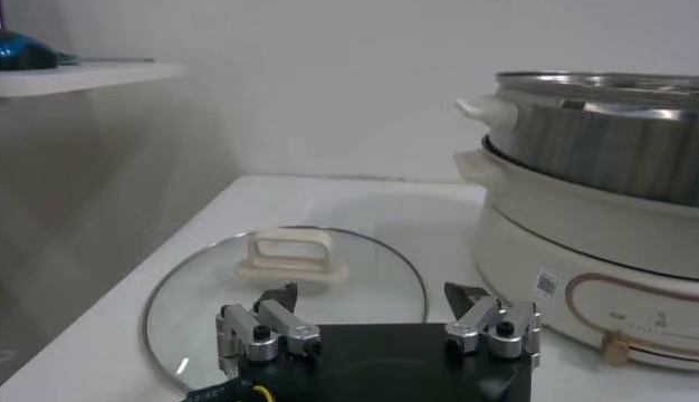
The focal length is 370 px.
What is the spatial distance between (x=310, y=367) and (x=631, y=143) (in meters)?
0.259

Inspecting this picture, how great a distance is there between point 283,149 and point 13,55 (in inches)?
16.29

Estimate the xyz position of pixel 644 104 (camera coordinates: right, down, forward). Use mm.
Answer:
(196, -64, 240)

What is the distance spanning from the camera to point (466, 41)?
0.621m

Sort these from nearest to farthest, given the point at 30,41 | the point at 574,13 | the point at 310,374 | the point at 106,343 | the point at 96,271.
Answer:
the point at 310,374 → the point at 106,343 → the point at 30,41 → the point at 574,13 → the point at 96,271

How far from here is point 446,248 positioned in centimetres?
48.5

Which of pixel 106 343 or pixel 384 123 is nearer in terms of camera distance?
pixel 106 343

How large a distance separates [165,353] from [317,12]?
55.9cm

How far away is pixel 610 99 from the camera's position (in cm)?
25.2

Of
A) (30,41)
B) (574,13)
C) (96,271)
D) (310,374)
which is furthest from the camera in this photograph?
(96,271)

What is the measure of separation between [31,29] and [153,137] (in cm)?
27.5

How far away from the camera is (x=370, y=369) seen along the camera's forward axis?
13.6 cm

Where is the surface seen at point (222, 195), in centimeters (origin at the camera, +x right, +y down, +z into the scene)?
(-21.9, -0.9, 63.4)

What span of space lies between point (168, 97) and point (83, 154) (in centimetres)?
23.6

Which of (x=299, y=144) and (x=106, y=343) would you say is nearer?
(x=106, y=343)

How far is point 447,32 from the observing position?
619mm

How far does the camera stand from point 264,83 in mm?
679

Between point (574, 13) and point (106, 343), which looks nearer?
point (106, 343)

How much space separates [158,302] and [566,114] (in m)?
0.411

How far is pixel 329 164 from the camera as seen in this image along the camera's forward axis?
0.726 metres

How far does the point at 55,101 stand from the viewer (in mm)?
721

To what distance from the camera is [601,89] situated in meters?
0.256

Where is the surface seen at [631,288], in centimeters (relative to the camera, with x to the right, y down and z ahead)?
(21.7, 6.7, 27.7)
